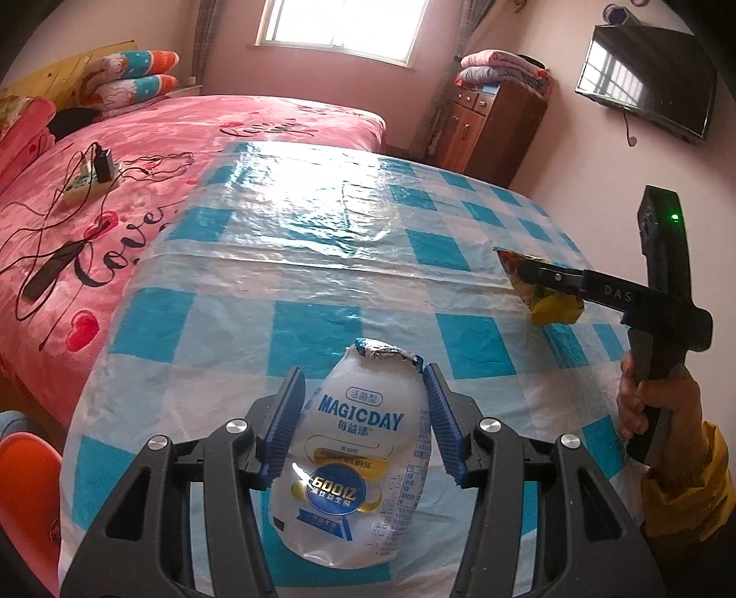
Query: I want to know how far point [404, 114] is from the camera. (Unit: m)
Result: 2.12 m
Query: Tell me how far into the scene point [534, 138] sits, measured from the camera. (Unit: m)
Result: 1.18 m
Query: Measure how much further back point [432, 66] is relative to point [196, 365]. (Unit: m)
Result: 1.62 m
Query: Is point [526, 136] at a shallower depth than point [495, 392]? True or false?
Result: false
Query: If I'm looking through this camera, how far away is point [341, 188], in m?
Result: 0.31 m
